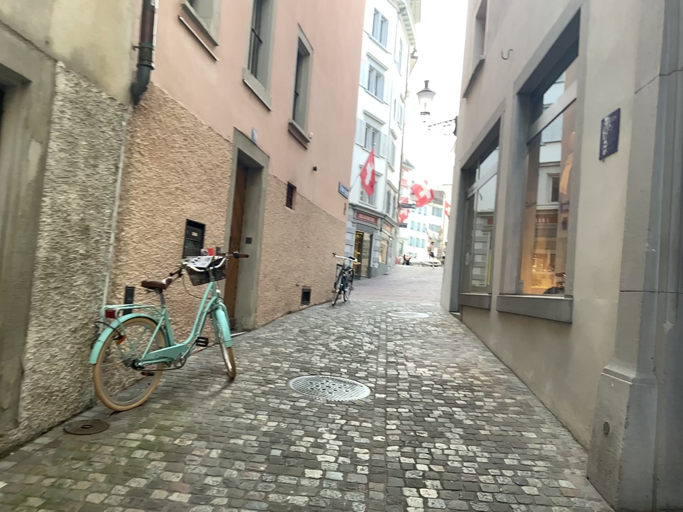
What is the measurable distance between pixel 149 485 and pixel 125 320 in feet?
4.59

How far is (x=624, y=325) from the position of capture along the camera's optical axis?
3141 millimetres

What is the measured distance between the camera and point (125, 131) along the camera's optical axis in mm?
4078

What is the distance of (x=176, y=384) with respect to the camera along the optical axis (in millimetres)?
4547

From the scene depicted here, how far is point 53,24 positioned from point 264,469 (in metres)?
2.74

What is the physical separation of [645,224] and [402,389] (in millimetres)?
2508

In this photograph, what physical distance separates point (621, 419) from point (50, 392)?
3246 millimetres

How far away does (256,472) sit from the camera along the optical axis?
3045 millimetres

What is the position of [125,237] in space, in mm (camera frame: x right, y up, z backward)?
(-1562, 140, -4215)

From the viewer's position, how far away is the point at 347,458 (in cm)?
332

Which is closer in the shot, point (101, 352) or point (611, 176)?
point (611, 176)

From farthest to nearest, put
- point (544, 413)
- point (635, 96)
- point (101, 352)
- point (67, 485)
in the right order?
1. point (544, 413)
2. point (101, 352)
3. point (635, 96)
4. point (67, 485)

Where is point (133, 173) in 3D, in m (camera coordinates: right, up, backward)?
(-1.51, 0.62, -4.23)

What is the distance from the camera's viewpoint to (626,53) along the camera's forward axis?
11.5 ft

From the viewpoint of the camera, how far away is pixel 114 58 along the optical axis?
3.88 m

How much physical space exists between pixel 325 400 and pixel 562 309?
6.45 ft

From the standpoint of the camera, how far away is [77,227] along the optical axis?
359 centimetres

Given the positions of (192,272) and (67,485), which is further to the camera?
(192,272)

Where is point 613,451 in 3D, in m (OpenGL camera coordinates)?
(1.45, -1.02, -2.97)

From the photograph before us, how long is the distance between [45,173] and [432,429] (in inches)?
114

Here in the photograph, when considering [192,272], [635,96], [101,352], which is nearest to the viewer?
[635,96]

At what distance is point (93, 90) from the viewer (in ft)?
12.0
